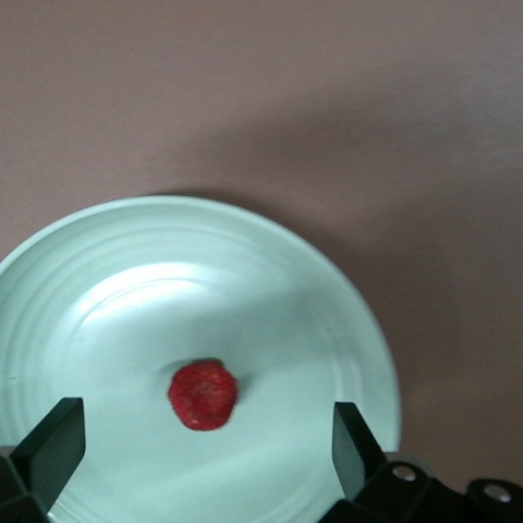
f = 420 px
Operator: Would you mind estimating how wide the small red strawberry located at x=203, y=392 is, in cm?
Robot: 3.0 cm
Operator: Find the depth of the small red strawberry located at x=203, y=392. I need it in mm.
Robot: 180 mm
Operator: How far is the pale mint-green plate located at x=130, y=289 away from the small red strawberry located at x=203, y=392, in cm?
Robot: 5.8 cm
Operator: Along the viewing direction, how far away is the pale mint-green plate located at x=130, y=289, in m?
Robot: 0.196 m
